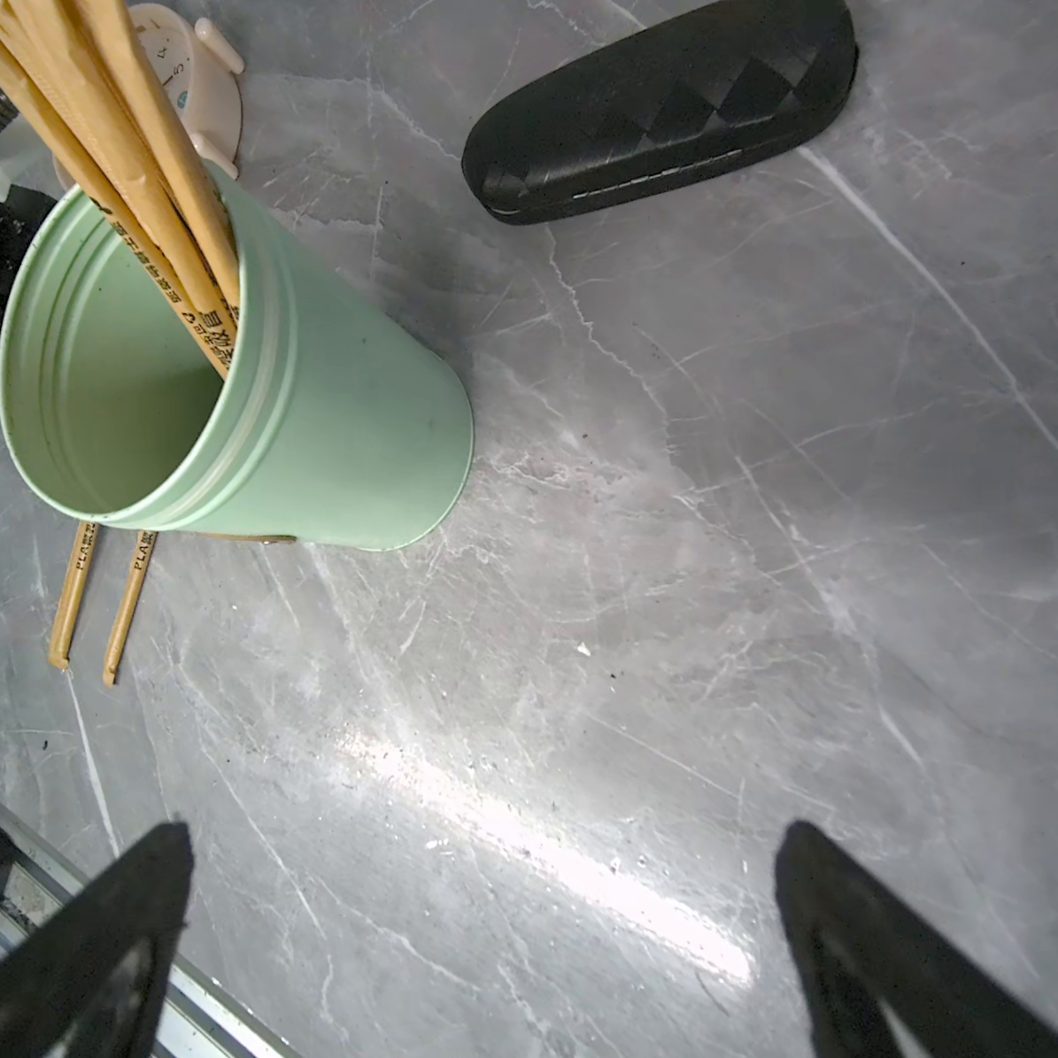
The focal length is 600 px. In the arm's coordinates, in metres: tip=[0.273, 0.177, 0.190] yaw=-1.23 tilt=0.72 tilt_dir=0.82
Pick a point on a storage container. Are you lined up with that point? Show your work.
Storage container: at (323, 397)
Going straight down, the gripper lands at: (620, 710)
Gap right in the picture ≈ -0.072 m
Gap up in the picture ≈ 0.100 m
Picture right, in the arm's axes = (cos(yaw), sin(yaw)) = (cos(-1.23), sin(-1.23)) = (0.334, -0.942)
Picture up, in the arm's axes = (-sin(yaw), cos(yaw)) = (0.942, 0.334)
Move = gap right * picture right + gap up * picture up = -0.072 * (0.334, -0.942) + 0.100 * (0.942, 0.334) = (0.070, 0.101) m
New position = tip + move = (0.273, 0.177) + (0.070, 0.101) = (0.343, 0.278) m
Distance to move = sqrt(0.070^2 + 0.101^2) = 0.123 m
Lined up (within 0.02 m)? 0.123 >= 0.02, so no
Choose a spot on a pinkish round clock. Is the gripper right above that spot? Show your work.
Pinkish round clock: at (203, 90)
Going straight down, the gripper lands at: (620, 710)
Gap right in the picture ≈ -0.222 m
Gap up in the picture ≈ 0.321 m
Picture right, in the arm's axes = (cos(yaw), sin(yaw)) = (cos(-1.23), sin(-1.23)) = (0.334, -0.942)
Picture up, in the arm's axes = (-sin(yaw), cos(yaw)) = (0.942, 0.334)
Move = gap right * picture right + gap up * picture up = -0.222 * (0.334, -0.942) + 0.321 * (0.942, 0.334) = (0.228, 0.316) m
New position = tip + move = (0.273, 0.177) + (0.228, 0.316) = (0.501, 0.493) m
Distance to move = sqrt(0.228^2 + 0.316^2) = 0.390 m
Lined up (within 0.02 m)? 0.390 >= 0.02, so no
